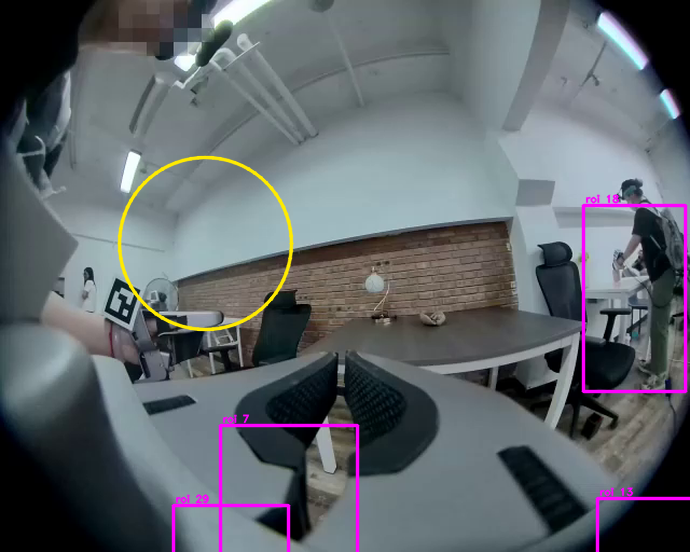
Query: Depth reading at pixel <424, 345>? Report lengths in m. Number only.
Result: 0.57
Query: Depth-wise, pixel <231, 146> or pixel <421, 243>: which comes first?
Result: pixel <421, 243>
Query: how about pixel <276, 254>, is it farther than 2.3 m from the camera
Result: Nope.
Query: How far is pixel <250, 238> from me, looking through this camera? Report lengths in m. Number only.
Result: 1.74
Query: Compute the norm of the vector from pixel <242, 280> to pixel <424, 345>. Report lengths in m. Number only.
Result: 2.15
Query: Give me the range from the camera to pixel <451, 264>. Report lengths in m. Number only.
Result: 1.16
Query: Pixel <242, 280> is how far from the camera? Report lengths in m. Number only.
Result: 1.92
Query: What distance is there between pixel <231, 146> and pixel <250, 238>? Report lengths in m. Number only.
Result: 1.84
